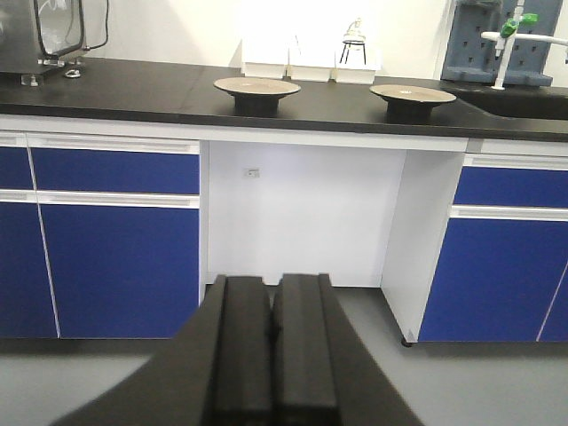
1. What's the depth to the surface at (540, 340), in feet? Tell me briefly.
Depth: 5 feet.
2. Depth of the surface at (244, 238) from the viewer, in feet? Tell me briefly.
About 5 feet from the camera.
3. What depth would a depth sensor at the camera report for the surface at (497, 370), in feet? Tell me briefly.
Close to 4 feet.
4. Estimate, in the real 3D scene, the distance from the surface at (540, 340) to the surface at (244, 238). (Unit: feet) Tell me briefly.
Around 3 feet.
5. Please tell me the depth of the surface at (145, 52) as seen from the camera. (Unit: feet) Tell me briefly.
About 5 feet from the camera.
6. The surface at (69, 216) is how far from the camera, in feet? Answer in a sentence.
It's 4 feet away.
